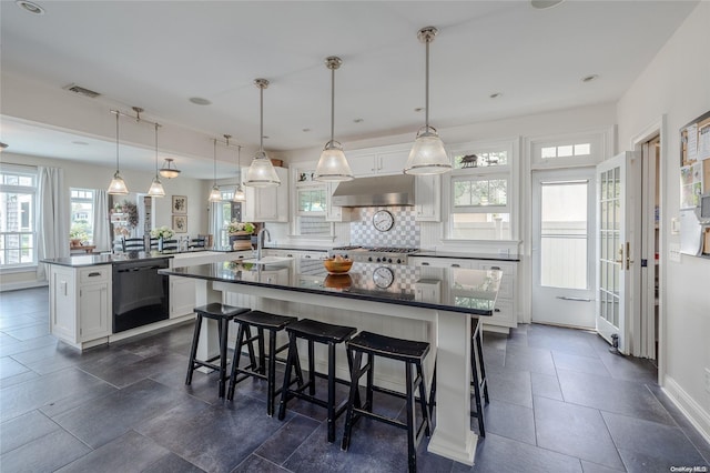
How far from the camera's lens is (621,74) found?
303 cm

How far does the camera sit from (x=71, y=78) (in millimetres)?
3074

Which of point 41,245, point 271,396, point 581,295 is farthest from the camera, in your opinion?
point 41,245

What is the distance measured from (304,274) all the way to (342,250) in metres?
2.35

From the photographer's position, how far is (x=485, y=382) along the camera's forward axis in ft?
7.52

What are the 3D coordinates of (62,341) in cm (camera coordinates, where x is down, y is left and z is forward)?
(113, 316, 347)

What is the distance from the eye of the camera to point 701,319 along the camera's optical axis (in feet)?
6.73

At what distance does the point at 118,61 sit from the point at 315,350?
9.83 feet

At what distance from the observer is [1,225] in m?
6.23

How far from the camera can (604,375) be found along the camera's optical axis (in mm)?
2742

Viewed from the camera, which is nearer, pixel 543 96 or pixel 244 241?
pixel 543 96

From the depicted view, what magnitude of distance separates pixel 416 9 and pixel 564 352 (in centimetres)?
337

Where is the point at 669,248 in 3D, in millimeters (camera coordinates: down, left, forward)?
(88, -2365, 2416)

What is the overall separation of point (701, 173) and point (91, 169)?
979 centimetres

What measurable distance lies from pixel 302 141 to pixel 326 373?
13.1 ft

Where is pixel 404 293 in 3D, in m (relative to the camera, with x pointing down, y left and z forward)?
(0.33, -0.28, 1.85)

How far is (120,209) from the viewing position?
27.2 feet

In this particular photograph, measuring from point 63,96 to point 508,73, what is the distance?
179 inches

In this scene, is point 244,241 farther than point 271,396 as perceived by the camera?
Yes

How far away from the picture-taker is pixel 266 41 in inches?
97.8

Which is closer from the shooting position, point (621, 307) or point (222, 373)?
point (222, 373)

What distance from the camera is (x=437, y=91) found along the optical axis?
11.2 feet

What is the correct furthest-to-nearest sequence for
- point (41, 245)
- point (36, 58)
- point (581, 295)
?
point (41, 245) → point (581, 295) → point (36, 58)
